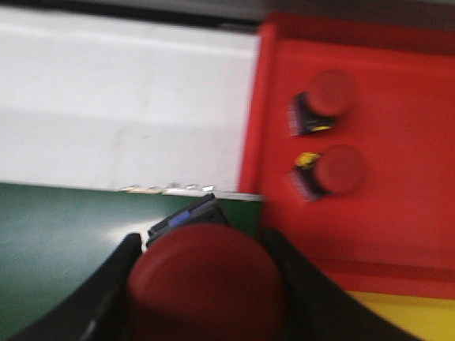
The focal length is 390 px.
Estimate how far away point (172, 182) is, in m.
0.369
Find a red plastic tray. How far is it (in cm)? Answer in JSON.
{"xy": [407, 204], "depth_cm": 36.1}
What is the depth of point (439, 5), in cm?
31.4
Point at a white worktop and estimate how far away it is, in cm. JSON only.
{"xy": [99, 109], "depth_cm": 38.2}
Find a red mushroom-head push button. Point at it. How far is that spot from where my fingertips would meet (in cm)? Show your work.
Where the fingertips would meet: pixel (207, 261), depth: about 11.7 cm
Red mushroom-head push button: pixel (204, 290), depth: about 8.1 cm
Forward = object depth - fingertip depth = 8.1 - 11.7 = -3.6 cm
Right of the fingertips: about -0.1 cm
Down from the fingertips: about -0.4 cm
Total distance = sqrt(forward^2 + right^2 + down^2) = sqrt((-3.6)^2 + (-0.1)^2 + (-0.4)^2) = 3.6 cm
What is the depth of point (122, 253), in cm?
9.8
